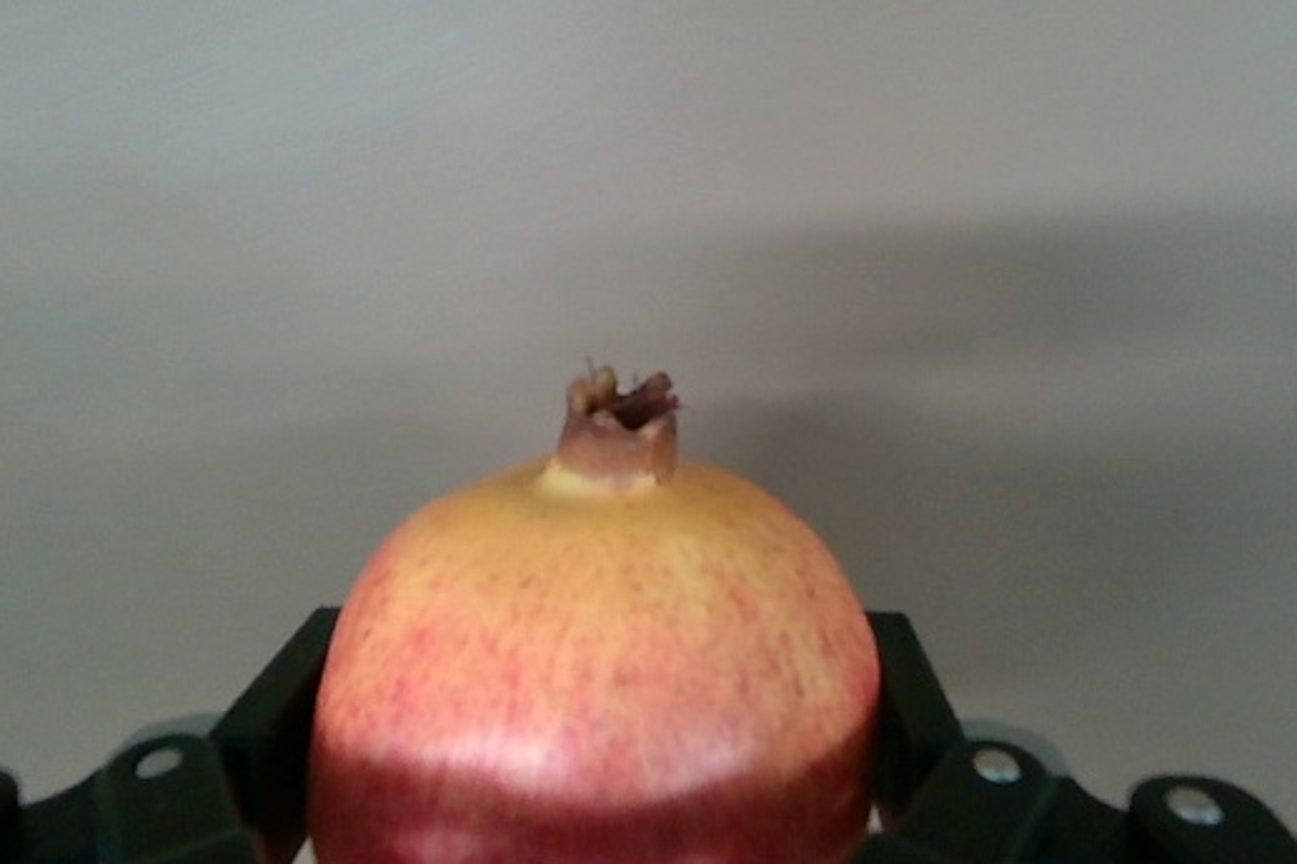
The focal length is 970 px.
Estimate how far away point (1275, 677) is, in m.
0.237
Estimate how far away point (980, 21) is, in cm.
22.1
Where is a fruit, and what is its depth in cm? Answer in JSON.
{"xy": [602, 677], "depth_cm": 10.3}
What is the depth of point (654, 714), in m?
0.102
